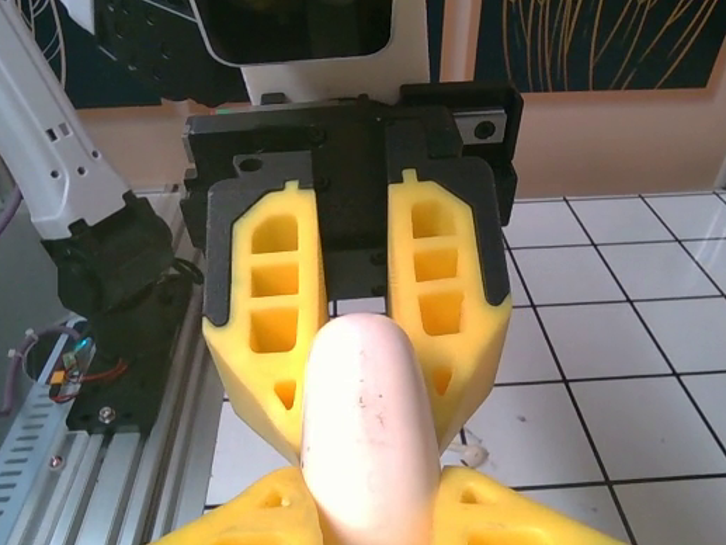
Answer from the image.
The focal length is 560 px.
Along the camera's viewing axis, the case seen at (364, 436) is 8.2cm out.
Seen from the camera, the spot at pixel (228, 159) lies at a depth of 15.2cm.
The spot at pixel (341, 197) has a depth from the camera of 15.9cm.
Comparing the spot at pixel (673, 375) and the spot at pixel (270, 521), the more distant object is the spot at pixel (673, 375).
The segment joining the spot at pixel (341, 197) and the spot at pixel (228, 159) has a length of 3.3cm.
From the camera's viewpoint, the closer of the spot at pixel (77, 520) and the spot at pixel (318, 270) is the spot at pixel (318, 270).
